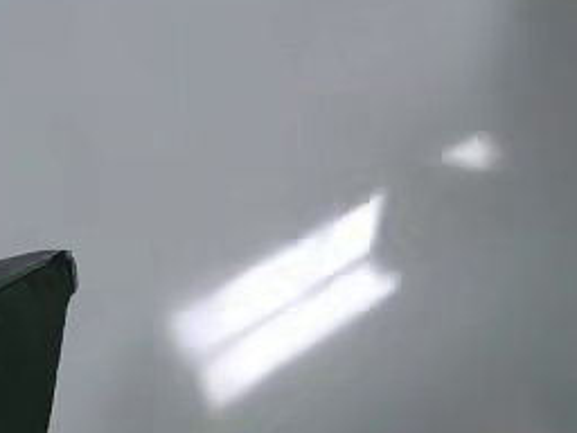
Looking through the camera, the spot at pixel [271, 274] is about 16.6 centimetres away.
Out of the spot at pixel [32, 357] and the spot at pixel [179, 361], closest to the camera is the spot at pixel [32, 357].
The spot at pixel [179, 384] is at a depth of 15.3 centimetres.
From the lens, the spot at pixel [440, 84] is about 19.3 centimetres away.
